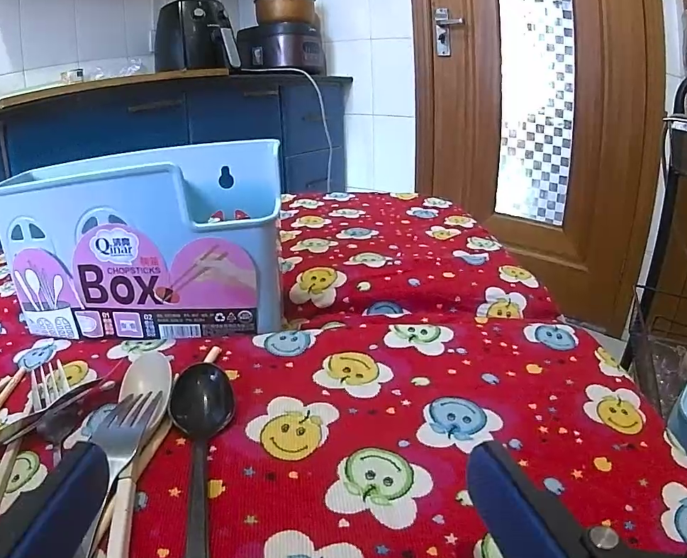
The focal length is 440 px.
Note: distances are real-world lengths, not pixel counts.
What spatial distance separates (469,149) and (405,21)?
517 millimetres

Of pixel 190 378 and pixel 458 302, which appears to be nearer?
pixel 190 378

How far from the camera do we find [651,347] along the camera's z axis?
1.145 ft

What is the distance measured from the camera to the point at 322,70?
4.919 ft

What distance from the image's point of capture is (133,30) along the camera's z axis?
1.23 meters

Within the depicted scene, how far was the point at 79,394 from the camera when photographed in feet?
0.61

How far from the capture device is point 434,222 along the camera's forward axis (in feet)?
1.52

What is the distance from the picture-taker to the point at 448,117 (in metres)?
1.43

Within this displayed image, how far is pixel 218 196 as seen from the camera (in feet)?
0.91

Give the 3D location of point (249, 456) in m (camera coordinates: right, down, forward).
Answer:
(-0.037, 0.071, 0.162)

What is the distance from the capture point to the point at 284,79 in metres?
1.26

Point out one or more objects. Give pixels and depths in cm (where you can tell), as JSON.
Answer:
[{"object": "counter", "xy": [533, 396], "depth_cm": 19.7}, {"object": "black spoon", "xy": [201, 417], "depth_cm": 17.4}, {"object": "steel fork", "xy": [115, 467]}, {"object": "cream plastic spoon", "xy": [143, 389], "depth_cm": 18.5}]

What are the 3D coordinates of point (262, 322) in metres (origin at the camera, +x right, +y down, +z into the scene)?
(-0.049, 0.026, 0.259)

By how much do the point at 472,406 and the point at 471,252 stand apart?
0.21 meters

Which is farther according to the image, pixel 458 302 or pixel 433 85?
pixel 433 85

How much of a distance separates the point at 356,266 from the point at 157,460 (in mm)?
212

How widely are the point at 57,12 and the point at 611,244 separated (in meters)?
1.95

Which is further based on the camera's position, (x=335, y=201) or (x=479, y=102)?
(x=479, y=102)
